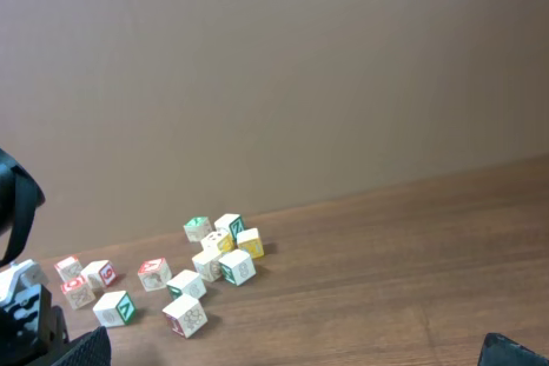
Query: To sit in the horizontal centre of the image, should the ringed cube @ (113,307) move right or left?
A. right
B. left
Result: A. right
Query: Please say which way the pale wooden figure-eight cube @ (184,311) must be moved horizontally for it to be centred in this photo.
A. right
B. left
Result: A. right
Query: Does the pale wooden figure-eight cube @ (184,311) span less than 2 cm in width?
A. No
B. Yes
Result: A. No
